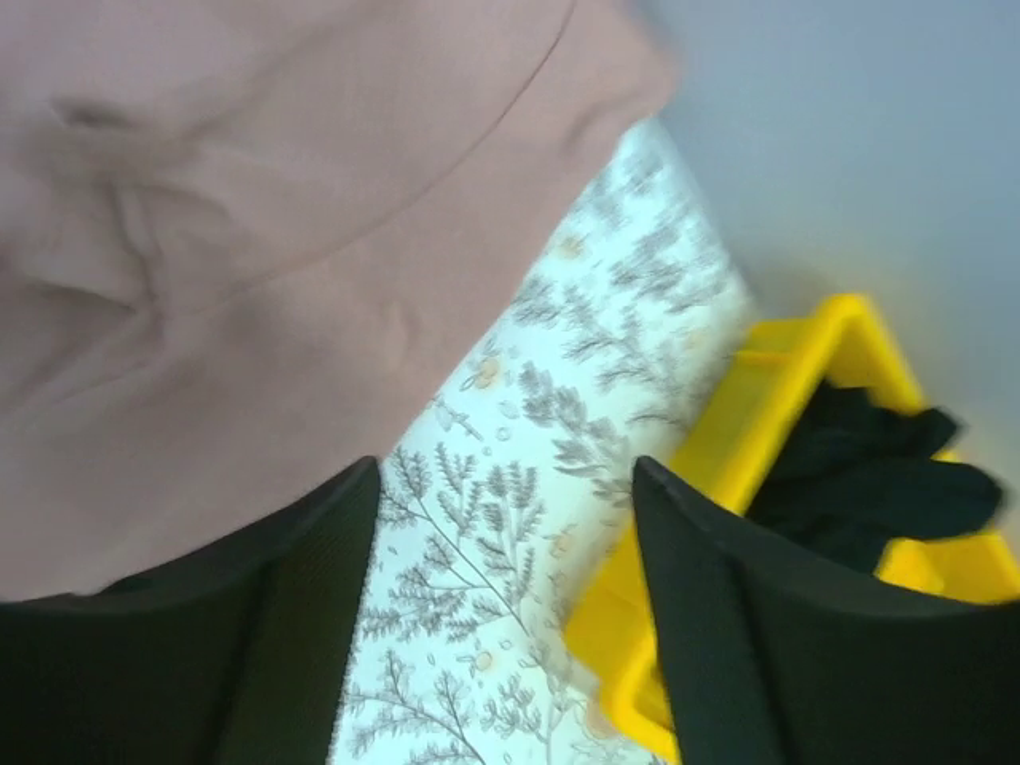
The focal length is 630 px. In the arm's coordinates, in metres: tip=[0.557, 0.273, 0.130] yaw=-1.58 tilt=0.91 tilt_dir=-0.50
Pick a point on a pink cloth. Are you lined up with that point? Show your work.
Pink cloth: at (274, 207)
Going straight down, the gripper lands at: (351, 409)
Error right in the picture ≈ -0.029 m
Error up in the picture ≈ 0.077 m
Picture right, in the arm's axes = (cos(yaw), sin(yaw)) = (cos(-1.58), sin(-1.58)) = (-0.009, -1.000)
Picture up, in the arm's axes = (-sin(yaw), cos(yaw)) = (1.000, -0.009)
Move = error right × picture right + error up × picture up = -0.029 × (-0.009, -1.000) + 0.077 × (1.000, -0.009) = (0.077, 0.028) m
New position = tip + move = (0.557, 0.273) + (0.077, 0.028) = (0.634, 0.301) m
Distance to move = √(0.077² + 0.028²) = 0.082 m
Lined up (within 0.02 m)? 0.082 ≥ 0.02, so no
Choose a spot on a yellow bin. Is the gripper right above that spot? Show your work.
Yellow bin: at (840, 343)
Going straight down, the gripper lands at: (351, 409)
Error right in the picture ≈ 0.252 m
Error up in the picture ≈ 0.025 m
Picture right, in the arm's axes = (cos(yaw), sin(yaw)) = (cos(-1.58), sin(-1.58)) = (-0.009, -1.000)
Picture up, in the arm's axes = (-sin(yaw), cos(yaw)) = (1.000, -0.009)
Move = error right × picture right + error up × picture up = 0.252 × (-0.009, -1.000) + 0.025 × (1.000, -0.009) = (0.023, -0.252) m
New position = tip + move = (0.557, 0.273) + (0.023, -0.252) = (0.580, 0.021) m
Distance to move = √(0.023² + (-0.252)²) = 0.253 m
Lined up (within 0.02 m)? 0.253 ≥ 0.02, so no
